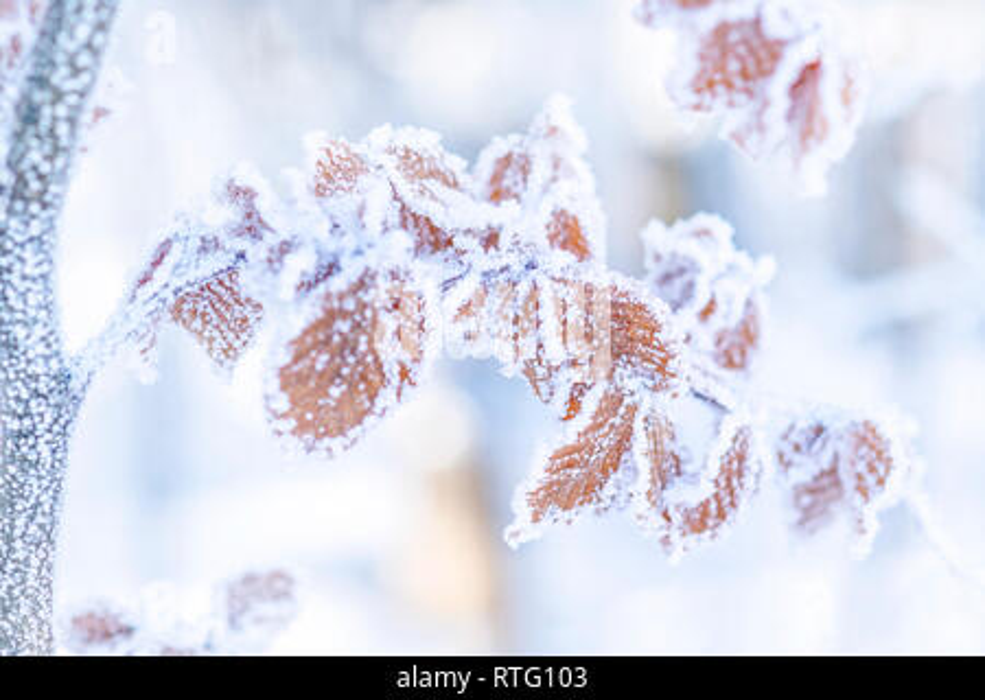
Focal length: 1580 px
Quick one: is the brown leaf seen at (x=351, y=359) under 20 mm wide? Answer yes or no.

no

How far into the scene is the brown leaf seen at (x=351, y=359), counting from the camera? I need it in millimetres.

520 mm

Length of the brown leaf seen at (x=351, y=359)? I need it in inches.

2.6 in

